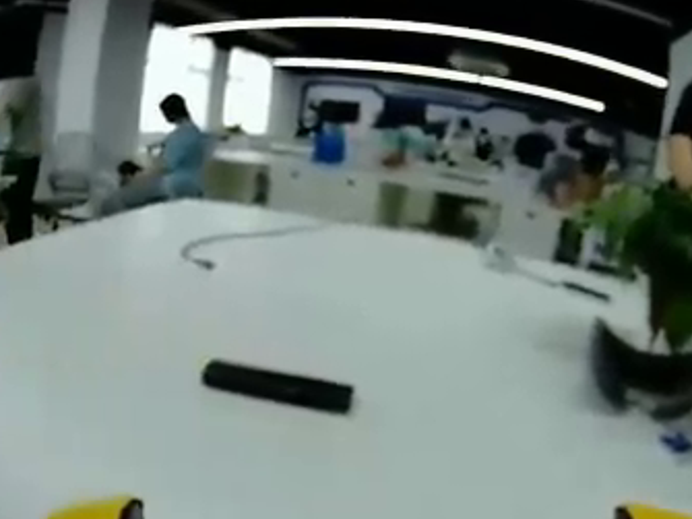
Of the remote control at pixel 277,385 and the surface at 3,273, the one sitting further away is the surface at 3,273.
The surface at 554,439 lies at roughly 0.360 m from the camera.
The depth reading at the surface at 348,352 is 0.500 m.
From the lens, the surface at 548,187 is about 2.721 m away.
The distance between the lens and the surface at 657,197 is 0.467 m.
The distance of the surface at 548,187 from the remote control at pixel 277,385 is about 2.799 m.
